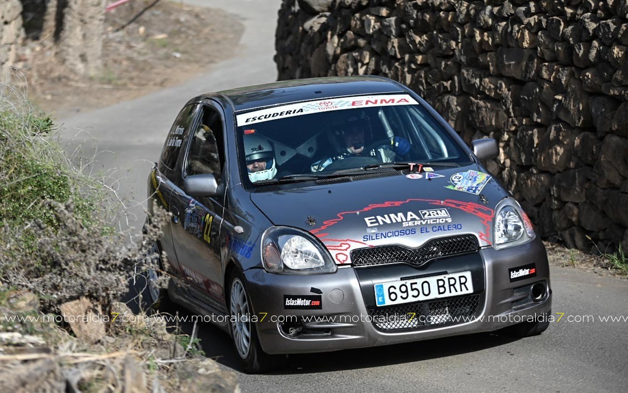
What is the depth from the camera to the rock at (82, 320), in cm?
1092.2
